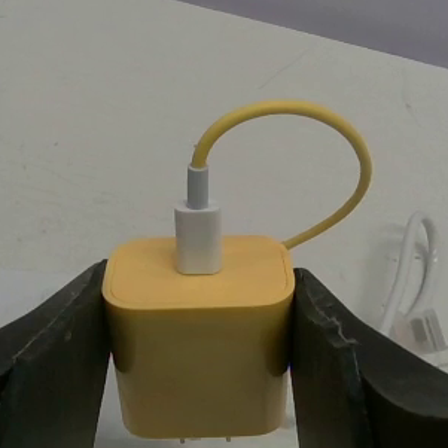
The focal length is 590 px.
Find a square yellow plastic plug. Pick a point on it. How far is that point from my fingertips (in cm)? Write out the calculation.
Where the fingertips would meet: pixel (200, 282), depth: about 14.9 cm
Square yellow plastic plug: pixel (200, 341), depth: about 12.6 cm
Ahead = object depth - fingertip depth = 12.6 - 14.9 = -2.3 cm
Right of the fingertips: about 0.1 cm
Down from the fingertips: about 1.0 cm
Distance = sqrt(ahead^2 + right^2 + down^2) = sqrt((-2.3)^2 + 0.1^2 + 1.0^2) = 2.5 cm
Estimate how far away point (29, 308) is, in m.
0.255
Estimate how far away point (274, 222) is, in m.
0.350
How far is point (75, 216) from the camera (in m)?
0.329
